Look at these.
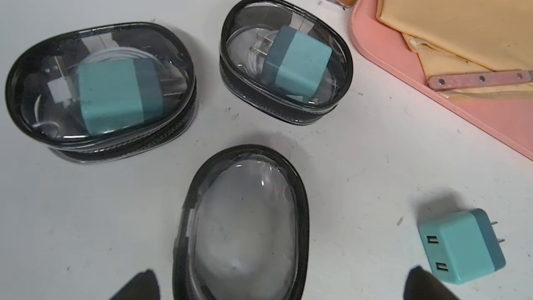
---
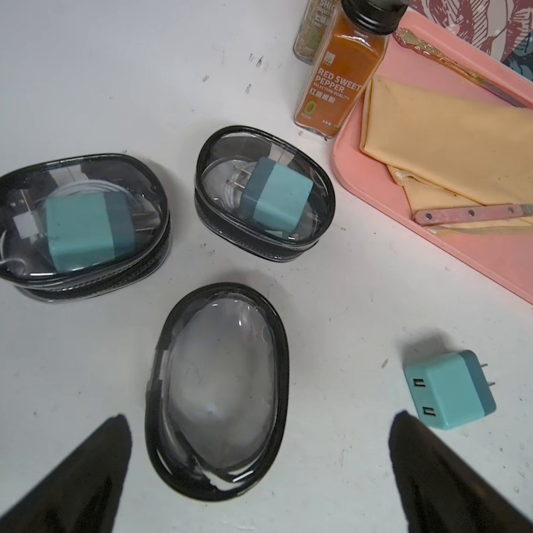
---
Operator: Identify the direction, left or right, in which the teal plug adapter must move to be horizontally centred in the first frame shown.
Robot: left
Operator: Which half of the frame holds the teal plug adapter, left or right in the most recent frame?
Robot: right
